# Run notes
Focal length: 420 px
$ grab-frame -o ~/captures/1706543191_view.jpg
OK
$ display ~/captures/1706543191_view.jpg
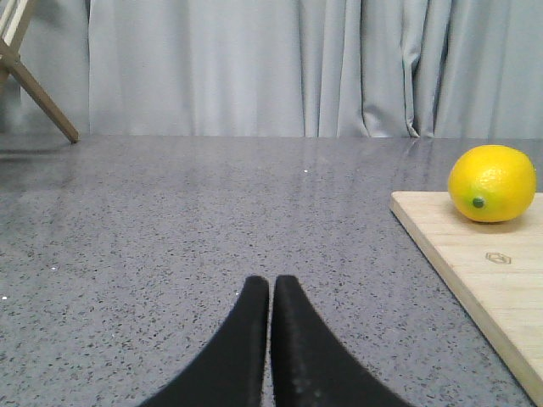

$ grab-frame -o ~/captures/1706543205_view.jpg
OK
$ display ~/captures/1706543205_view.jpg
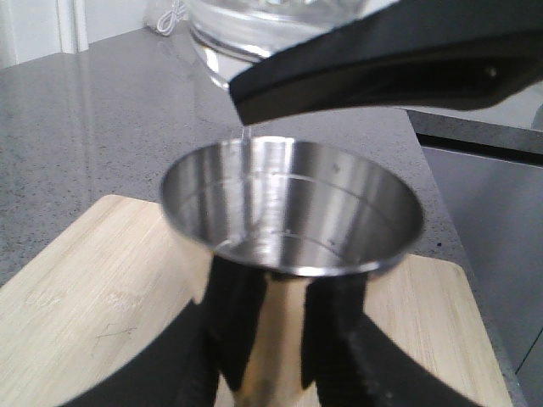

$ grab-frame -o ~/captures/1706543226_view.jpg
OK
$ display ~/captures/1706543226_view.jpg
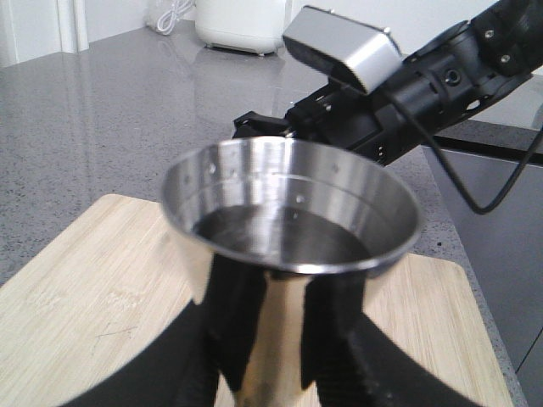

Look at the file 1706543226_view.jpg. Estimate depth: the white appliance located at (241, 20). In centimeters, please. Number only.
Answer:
90.0
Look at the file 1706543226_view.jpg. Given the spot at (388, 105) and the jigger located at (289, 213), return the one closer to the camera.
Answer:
jigger located at (289, 213)
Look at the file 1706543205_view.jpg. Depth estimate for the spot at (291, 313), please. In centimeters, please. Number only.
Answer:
6.2
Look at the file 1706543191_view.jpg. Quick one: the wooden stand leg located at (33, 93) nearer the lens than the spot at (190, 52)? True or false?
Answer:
true
